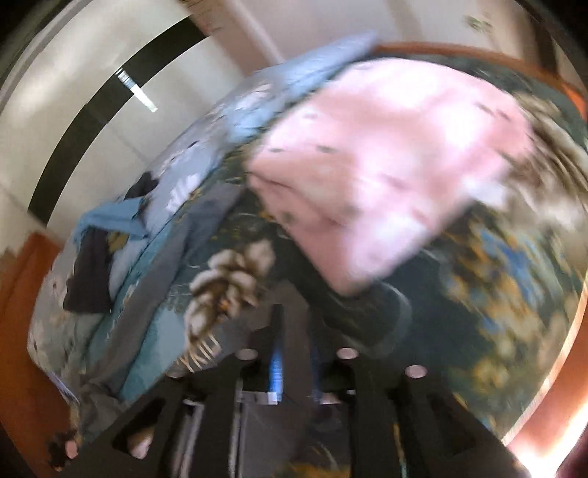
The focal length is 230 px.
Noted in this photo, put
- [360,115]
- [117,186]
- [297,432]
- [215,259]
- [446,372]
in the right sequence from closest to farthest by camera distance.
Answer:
[446,372]
[297,432]
[360,115]
[215,259]
[117,186]

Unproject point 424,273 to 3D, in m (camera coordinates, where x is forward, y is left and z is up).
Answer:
(0.154, -0.102, -0.016)

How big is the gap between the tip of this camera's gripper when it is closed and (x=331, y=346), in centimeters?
4.9

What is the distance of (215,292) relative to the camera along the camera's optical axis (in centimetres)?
26.6

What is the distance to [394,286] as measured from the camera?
0.163 metres

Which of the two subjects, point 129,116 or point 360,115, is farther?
point 129,116

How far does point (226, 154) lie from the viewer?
0.480m

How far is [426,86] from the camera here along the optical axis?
148 mm

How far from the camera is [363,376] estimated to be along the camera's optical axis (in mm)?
63

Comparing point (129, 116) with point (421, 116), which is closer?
point (421, 116)

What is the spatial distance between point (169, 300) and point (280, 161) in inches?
10.91

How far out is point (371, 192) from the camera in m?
0.131

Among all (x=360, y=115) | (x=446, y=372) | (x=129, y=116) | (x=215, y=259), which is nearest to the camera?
(x=446, y=372)

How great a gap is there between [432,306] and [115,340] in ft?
1.875

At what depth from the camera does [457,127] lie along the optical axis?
0.121 meters

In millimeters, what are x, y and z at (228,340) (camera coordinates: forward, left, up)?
(217, 68, -91)

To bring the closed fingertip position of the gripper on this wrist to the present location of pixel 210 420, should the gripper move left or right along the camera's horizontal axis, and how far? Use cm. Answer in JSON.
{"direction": "left", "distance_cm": 2.3}

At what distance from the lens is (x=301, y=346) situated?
0.176 m

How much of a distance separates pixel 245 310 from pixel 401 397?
7.53 inches

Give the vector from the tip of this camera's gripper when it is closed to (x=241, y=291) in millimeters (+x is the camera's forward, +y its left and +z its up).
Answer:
(114, 58, -6)

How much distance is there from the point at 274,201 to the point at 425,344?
0.186 metres

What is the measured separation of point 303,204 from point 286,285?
3.45 inches

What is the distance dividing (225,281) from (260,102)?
454 mm

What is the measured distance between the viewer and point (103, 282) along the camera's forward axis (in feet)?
1.514

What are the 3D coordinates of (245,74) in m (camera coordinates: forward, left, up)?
(1.369, 0.383, 1.436)

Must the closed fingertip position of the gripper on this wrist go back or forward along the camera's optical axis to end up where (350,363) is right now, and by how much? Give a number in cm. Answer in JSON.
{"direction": "back", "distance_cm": 5.9}

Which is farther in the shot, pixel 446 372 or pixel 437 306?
pixel 437 306
